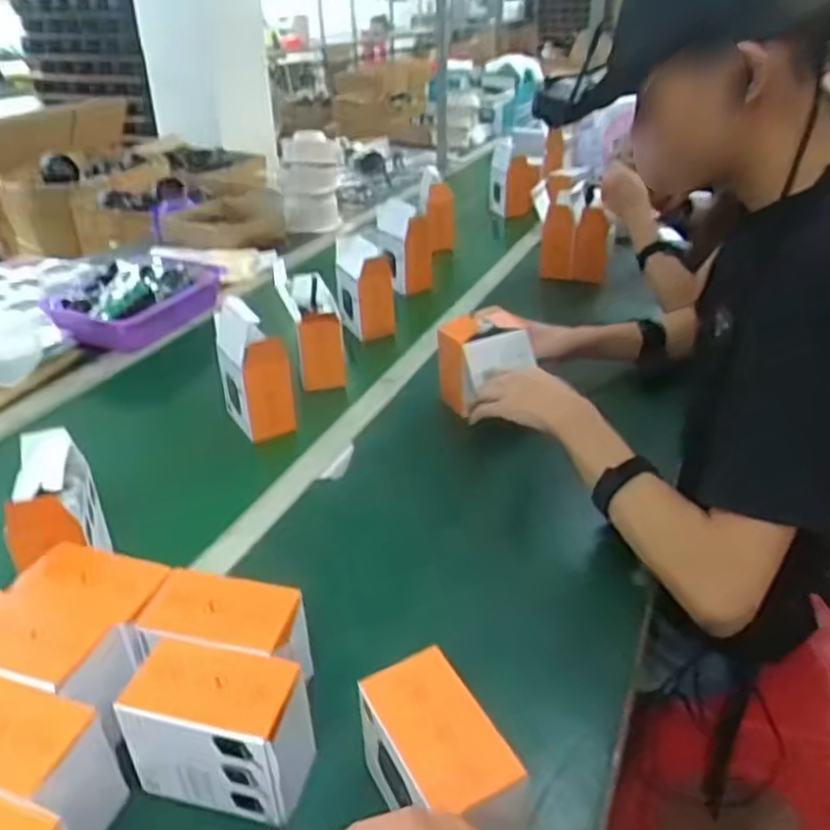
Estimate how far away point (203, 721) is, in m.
0.46
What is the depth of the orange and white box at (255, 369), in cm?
92.0
